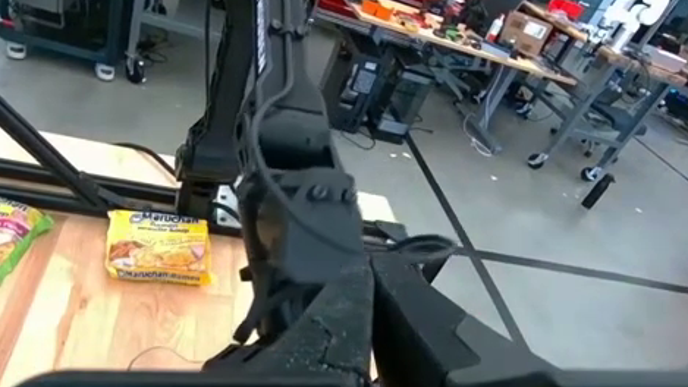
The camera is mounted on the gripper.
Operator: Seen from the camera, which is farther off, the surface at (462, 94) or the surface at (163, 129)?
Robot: The surface at (462, 94).
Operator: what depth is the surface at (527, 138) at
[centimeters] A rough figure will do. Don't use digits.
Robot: Four hundred twenty-six centimetres.
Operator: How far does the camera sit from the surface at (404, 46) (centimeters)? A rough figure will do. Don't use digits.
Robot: Three hundred twenty-five centimetres.
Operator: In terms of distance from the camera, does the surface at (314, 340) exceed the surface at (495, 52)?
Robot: No.
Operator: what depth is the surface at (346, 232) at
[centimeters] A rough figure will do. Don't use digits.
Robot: Thirty-three centimetres.
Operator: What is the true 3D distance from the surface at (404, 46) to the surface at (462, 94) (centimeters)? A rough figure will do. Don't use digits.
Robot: One hundred thirty-three centimetres.
